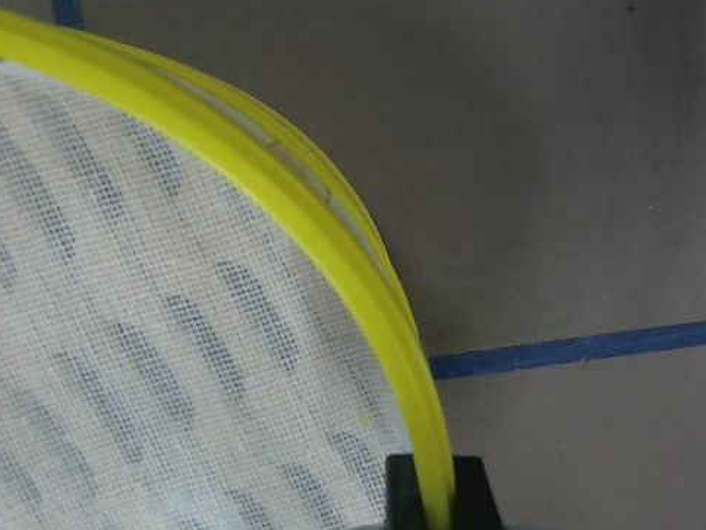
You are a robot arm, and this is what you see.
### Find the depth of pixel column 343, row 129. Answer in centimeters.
24.7 centimetres

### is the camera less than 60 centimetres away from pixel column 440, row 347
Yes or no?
Yes

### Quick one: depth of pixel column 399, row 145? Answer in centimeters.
24.8 centimetres

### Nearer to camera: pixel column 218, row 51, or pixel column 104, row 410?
Pixel column 104, row 410

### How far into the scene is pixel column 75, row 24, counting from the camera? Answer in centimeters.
23.9 centimetres

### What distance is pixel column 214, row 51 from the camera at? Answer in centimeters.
24.1 centimetres

